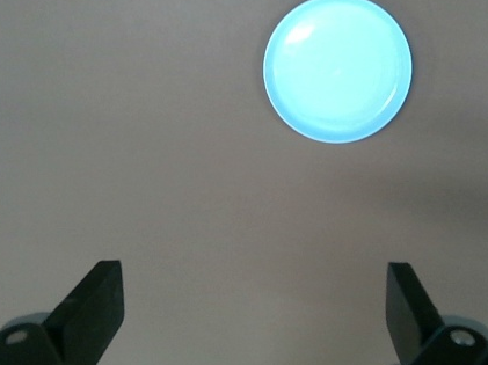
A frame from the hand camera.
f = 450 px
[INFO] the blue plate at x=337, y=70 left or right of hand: Right.
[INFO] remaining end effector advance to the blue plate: 42.3 cm.
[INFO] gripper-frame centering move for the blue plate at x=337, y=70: 8.0 cm right, 8.6 cm up.
